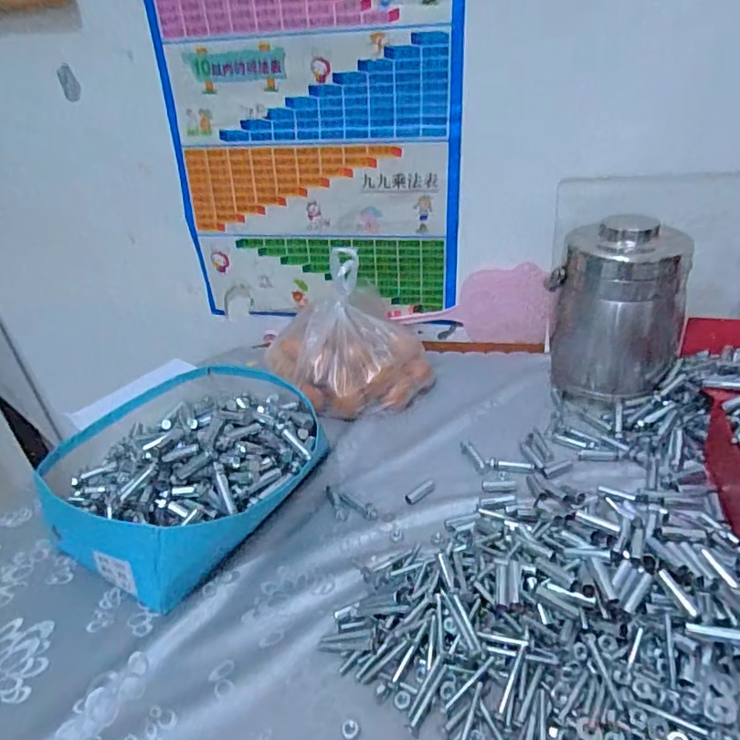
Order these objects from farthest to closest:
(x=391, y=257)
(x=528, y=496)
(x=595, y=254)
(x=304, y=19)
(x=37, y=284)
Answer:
1. (x=37, y=284)
2. (x=391, y=257)
3. (x=304, y=19)
4. (x=595, y=254)
5. (x=528, y=496)

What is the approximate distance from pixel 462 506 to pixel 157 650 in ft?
1.072

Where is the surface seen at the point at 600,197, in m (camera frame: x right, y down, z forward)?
(0.344, -0.256, 0.803)

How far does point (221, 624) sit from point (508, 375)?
1.712ft

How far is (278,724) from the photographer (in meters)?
0.417

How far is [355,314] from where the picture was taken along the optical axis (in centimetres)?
79.0

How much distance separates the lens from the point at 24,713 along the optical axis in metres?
0.446

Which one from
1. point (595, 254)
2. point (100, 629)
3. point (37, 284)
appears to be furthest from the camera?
point (37, 284)

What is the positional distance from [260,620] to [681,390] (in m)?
0.568

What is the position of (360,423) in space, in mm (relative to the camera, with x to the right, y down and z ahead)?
(-13, 73, 738)

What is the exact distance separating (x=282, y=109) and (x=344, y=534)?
24.77 inches

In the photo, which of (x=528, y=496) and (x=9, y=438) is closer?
(x=528, y=496)

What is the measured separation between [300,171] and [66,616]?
0.670m

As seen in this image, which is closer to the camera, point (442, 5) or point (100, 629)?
point (100, 629)

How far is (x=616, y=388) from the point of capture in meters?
0.721

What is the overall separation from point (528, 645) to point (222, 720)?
0.249 meters

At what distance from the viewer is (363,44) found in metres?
0.753

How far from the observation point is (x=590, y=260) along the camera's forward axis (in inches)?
26.70

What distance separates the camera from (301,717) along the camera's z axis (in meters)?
0.420

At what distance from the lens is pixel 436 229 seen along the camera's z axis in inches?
33.75

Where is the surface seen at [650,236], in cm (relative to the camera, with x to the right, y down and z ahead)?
(33.6, -16.1, 64.7)

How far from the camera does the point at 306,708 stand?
42.5 centimetres

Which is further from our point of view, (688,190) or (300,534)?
(688,190)
